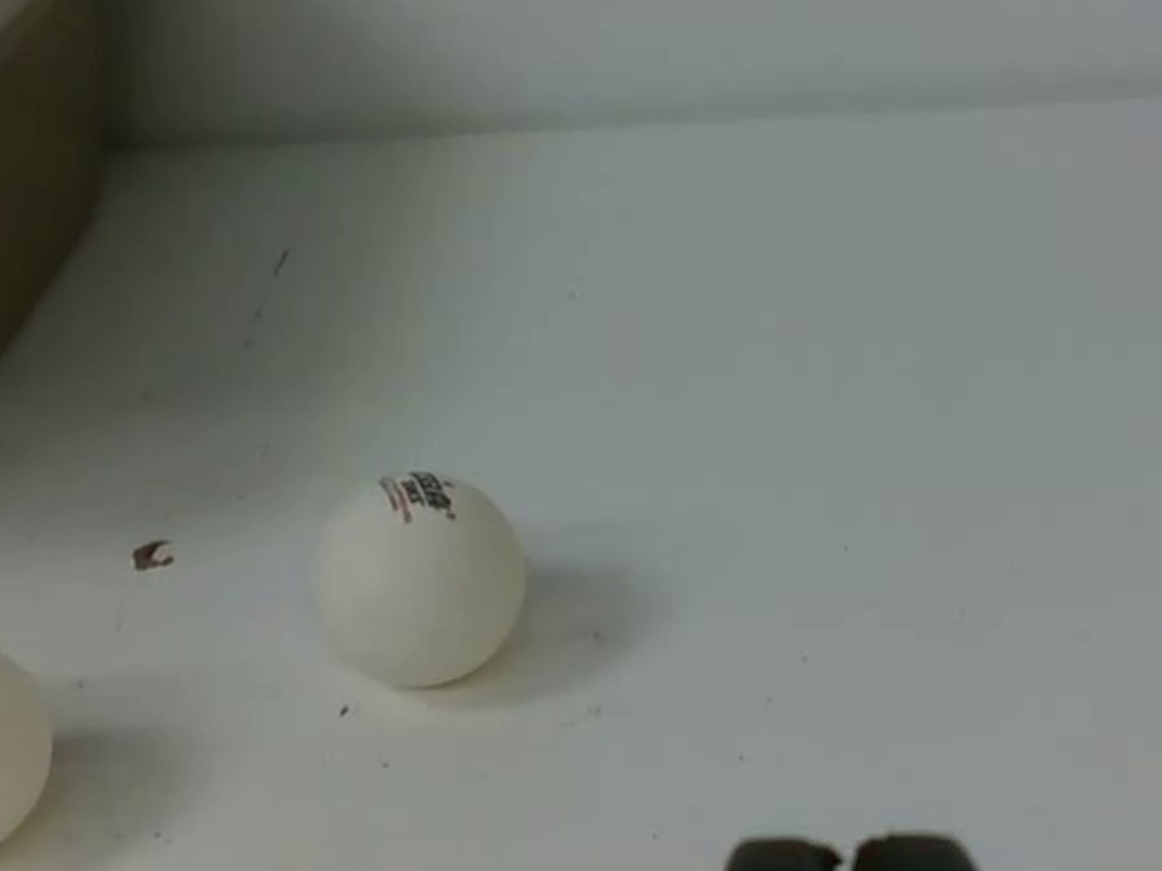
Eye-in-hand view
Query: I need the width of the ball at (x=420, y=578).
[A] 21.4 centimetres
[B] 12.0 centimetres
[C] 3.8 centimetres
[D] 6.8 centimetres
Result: [C]
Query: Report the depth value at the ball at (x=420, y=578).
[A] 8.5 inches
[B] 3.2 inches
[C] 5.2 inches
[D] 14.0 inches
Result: [D]
